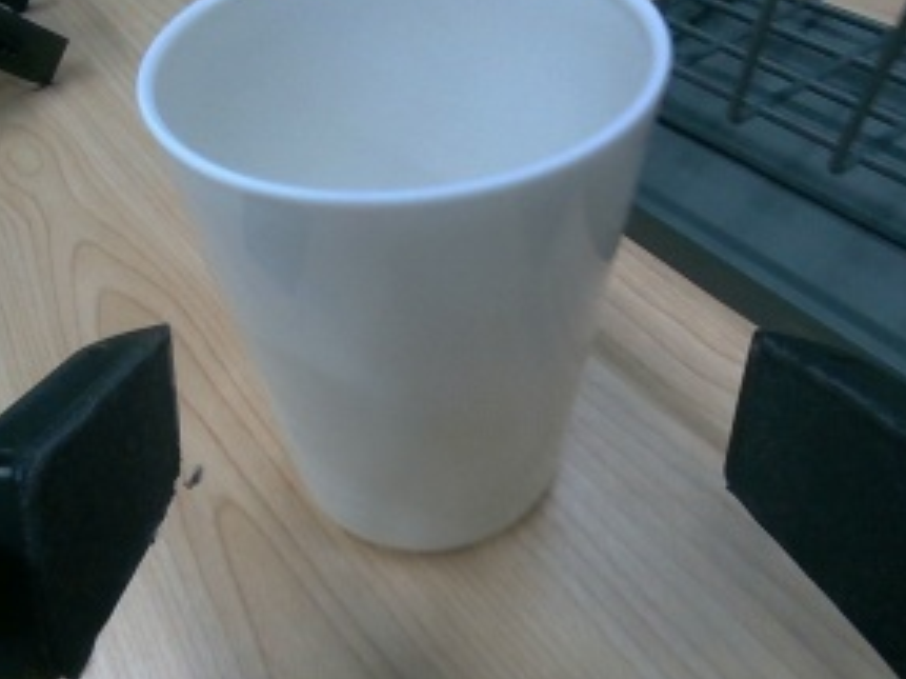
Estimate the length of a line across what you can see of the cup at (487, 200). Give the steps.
Physical span: about 6.2 cm
Opposite edges: (236, 313), (648, 129)
Span in the image = sqrt((648 - 236)^2 + (313 - 129)^2) = 451 px
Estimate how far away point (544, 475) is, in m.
0.145
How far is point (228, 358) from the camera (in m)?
0.194
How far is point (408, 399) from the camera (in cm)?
10.6
